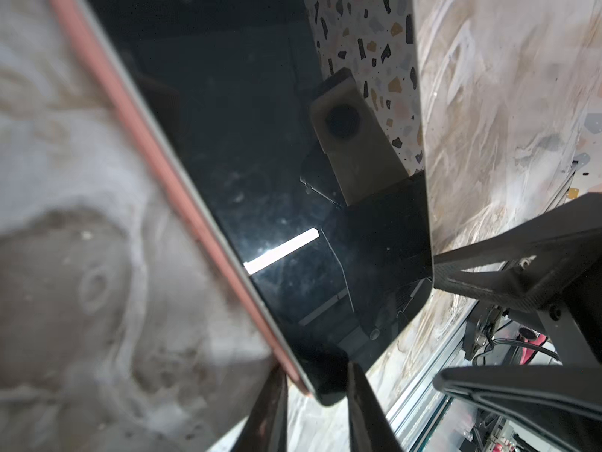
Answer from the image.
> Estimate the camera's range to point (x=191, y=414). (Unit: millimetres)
approximately 76 millimetres
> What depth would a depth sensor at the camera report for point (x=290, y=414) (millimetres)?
approximately 106 millimetres
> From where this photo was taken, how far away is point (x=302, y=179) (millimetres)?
approximately 69 millimetres
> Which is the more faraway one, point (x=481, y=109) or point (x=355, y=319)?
point (x=481, y=109)
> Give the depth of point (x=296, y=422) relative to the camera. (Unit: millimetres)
approximately 111 millimetres
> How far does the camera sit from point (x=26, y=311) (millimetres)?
approximately 50 millimetres
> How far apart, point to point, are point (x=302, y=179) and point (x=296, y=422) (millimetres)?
approximately 103 millimetres
